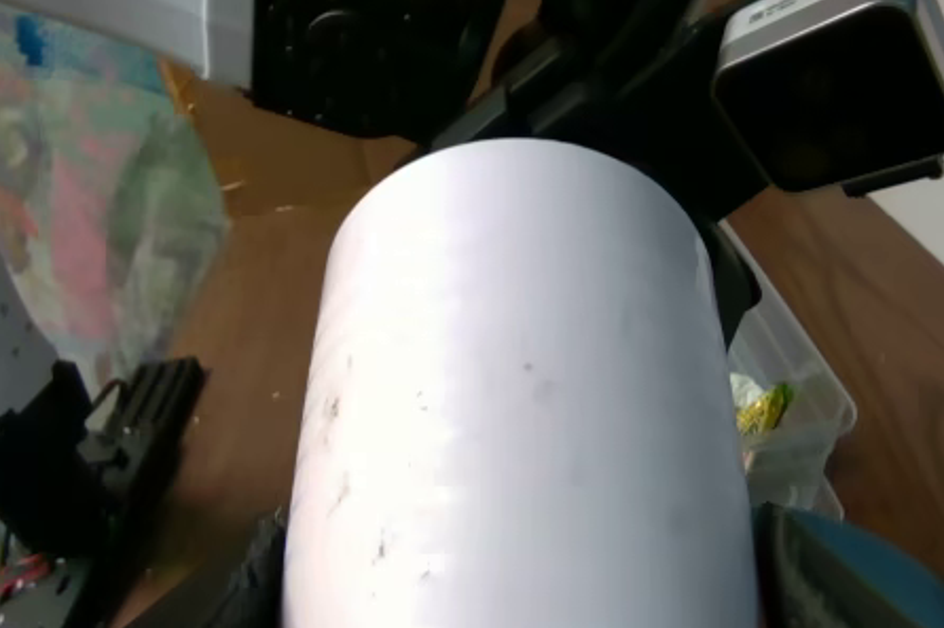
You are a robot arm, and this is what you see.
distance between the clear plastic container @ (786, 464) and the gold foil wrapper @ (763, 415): 1.4 inches
